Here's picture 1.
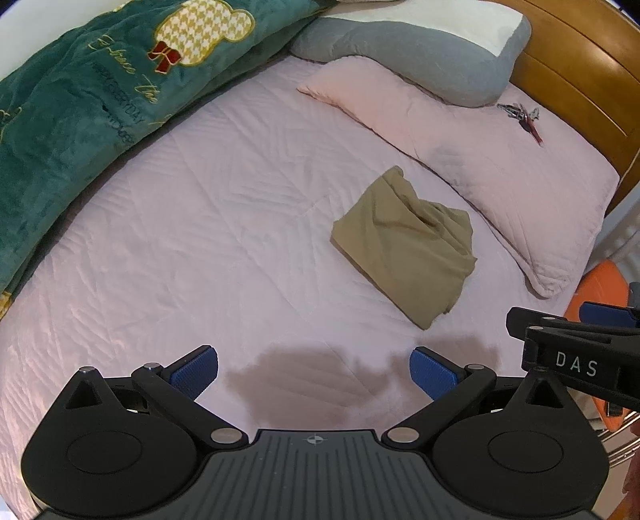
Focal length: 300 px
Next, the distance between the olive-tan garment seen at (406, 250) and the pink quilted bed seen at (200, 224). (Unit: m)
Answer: About 0.326 m, straight-line.
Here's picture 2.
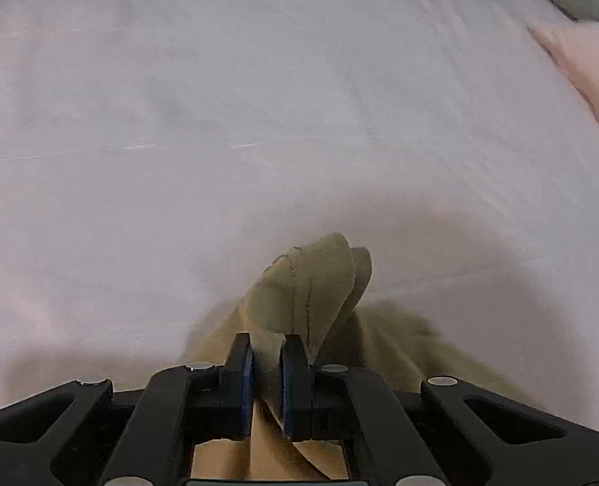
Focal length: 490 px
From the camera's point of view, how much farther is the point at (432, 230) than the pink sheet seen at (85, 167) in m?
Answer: Around 0.048 m, I think.
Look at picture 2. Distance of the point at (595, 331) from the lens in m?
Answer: About 0.318 m from the camera.
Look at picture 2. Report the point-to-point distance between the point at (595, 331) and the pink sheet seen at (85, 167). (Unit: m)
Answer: My estimate is 0.368 m.
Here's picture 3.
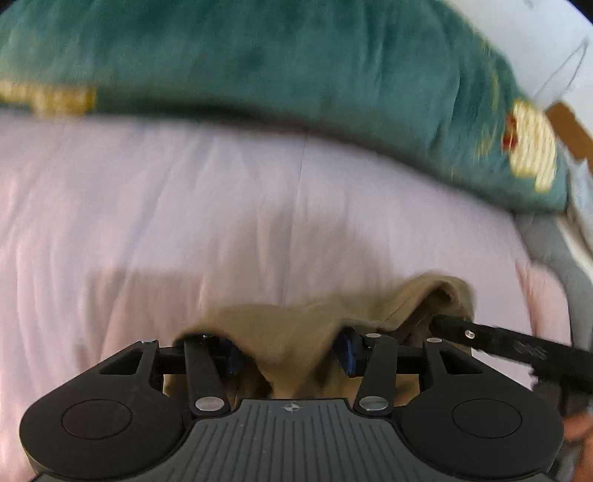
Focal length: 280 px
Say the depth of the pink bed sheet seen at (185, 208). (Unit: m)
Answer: Around 0.234 m.
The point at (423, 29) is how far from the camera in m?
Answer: The camera is 0.224 m from the point at (423, 29).
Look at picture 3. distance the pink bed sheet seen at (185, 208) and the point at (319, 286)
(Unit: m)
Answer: About 0.141 m apart.
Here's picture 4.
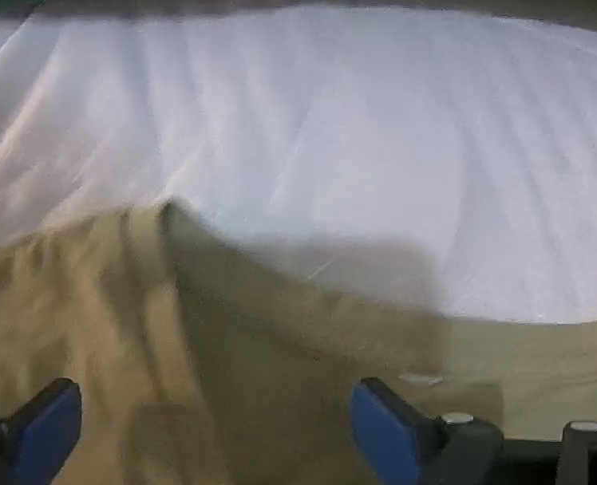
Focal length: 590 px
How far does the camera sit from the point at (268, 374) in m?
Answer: Roughly 0.156 m.
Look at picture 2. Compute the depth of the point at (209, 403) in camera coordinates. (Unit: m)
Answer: 0.095 m, roughly.
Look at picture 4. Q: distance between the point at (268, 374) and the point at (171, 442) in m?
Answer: Looks like 0.032 m.
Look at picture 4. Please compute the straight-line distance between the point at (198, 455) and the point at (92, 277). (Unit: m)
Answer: 0.058 m
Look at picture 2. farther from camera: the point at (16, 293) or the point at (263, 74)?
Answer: Farther: the point at (263, 74)
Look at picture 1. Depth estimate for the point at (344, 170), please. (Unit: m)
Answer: Somewhere near 0.511 m.
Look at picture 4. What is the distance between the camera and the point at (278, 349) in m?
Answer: The depth is 0.159 m.
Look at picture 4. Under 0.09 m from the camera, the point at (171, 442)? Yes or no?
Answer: no
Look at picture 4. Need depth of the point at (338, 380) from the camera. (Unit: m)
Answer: I'd estimate 0.158 m.
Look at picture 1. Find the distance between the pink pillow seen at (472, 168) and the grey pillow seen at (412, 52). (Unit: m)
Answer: It's about 0.307 m.
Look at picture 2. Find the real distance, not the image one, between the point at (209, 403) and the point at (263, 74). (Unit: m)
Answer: It comes to 0.307 m.
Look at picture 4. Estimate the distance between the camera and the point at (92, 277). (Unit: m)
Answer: It's roughly 0.159 m from the lens.
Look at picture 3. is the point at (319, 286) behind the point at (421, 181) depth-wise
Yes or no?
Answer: no
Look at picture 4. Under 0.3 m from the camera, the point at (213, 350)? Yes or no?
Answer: yes
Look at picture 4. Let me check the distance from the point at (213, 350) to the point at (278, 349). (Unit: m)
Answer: Roughly 0.018 m in a straight line.
